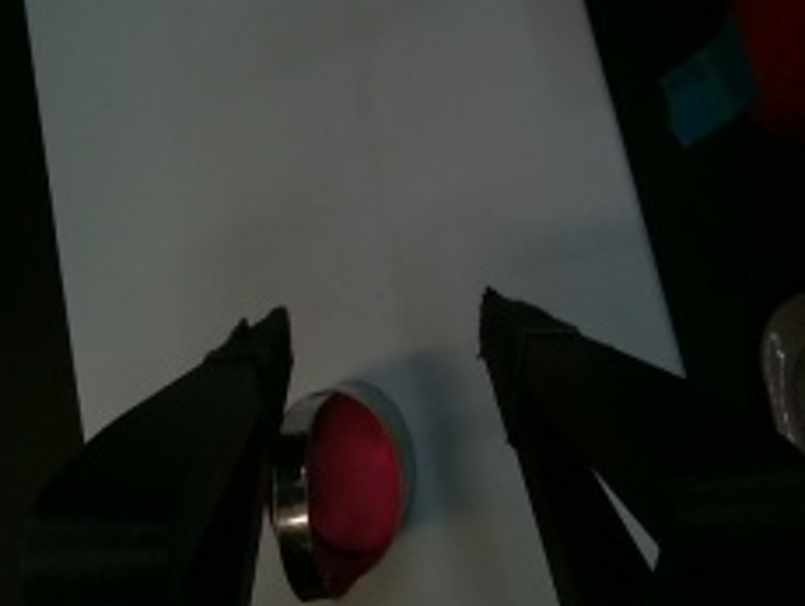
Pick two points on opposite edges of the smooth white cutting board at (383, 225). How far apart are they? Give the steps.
True size ≈ 25.6 cm
Edge pixels: (68, 294), (629, 172)
Apparent size = √((629 − 68)² + (294 − 172)²) = 574 px
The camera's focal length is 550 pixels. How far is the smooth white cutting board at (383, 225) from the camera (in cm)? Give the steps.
Distance from the camera = focal length × true size / apparent size = 550 × 25.6 / 574 = 24.5 cm
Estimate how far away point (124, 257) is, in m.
0.26
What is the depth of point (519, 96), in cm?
21.3
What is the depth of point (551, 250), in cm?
20.6
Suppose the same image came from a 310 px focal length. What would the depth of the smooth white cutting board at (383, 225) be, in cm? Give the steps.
Distance from the camera = focal length × true size / apparent size = 310 × 25.6 / 574 = 13.8 cm
